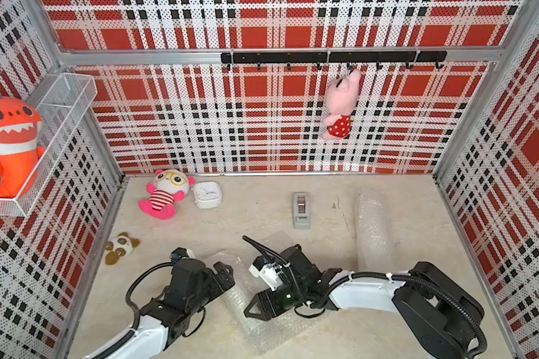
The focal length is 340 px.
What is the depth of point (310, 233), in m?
1.078
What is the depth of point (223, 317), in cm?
89.8
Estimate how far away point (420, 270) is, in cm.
53.1
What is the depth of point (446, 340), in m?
0.477
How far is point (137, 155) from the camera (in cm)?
121.5
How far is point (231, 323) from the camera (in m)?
0.892
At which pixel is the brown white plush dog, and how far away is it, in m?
(122, 245), 1.013 m
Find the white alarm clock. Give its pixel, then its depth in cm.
(208, 193), 114.1 cm
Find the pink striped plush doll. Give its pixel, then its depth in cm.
(169, 186), 111.8 cm
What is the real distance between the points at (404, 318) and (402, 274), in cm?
6.8
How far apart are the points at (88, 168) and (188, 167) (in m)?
0.335
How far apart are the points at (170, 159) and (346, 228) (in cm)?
67.0
